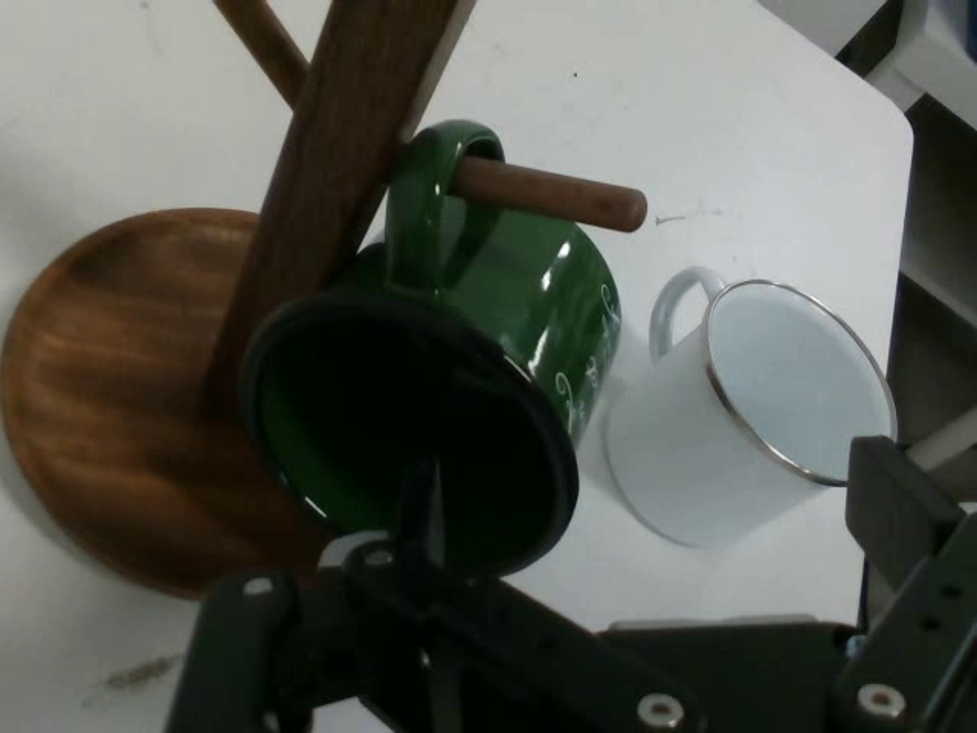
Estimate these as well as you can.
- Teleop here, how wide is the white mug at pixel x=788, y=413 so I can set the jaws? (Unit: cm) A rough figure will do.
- Roughly 11 centimeters.
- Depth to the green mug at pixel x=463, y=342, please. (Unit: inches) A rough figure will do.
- Roughly 8 inches.
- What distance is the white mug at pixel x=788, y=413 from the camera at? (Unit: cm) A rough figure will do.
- Roughly 38 centimeters.
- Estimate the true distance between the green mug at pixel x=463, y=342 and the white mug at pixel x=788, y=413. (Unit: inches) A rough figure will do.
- Roughly 8 inches.
